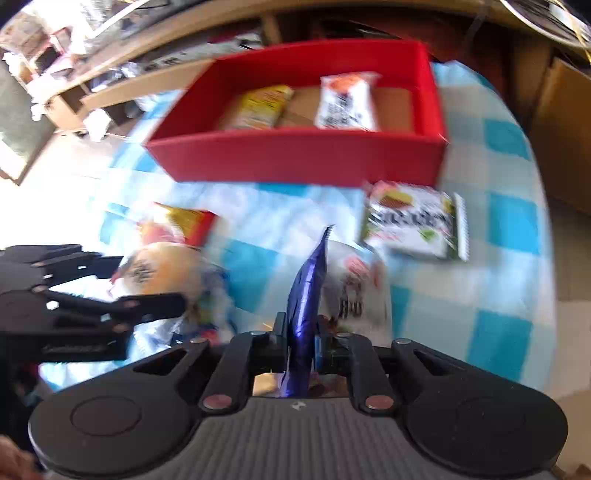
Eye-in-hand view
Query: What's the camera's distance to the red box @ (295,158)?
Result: 21.6 cm.
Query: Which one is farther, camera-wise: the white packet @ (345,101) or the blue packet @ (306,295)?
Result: The white packet.
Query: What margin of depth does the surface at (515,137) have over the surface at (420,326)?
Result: 3.1 cm.
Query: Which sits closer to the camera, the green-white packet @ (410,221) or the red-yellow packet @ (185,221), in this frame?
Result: The green-white packet.
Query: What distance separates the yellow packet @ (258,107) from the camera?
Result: 29.6 cm.
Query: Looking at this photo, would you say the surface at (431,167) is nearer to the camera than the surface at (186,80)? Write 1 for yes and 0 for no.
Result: 1
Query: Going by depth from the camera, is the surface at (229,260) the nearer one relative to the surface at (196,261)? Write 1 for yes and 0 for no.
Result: 0
